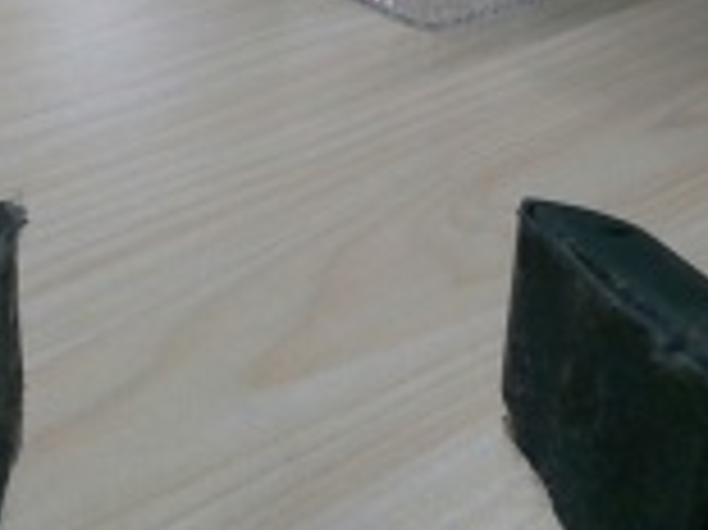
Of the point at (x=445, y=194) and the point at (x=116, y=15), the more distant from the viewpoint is the point at (x=116, y=15).
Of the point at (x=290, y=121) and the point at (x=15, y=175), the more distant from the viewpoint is the point at (x=290, y=121).
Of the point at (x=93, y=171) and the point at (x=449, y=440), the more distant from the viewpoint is the point at (x=93, y=171).
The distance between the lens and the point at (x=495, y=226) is 24.4 cm.
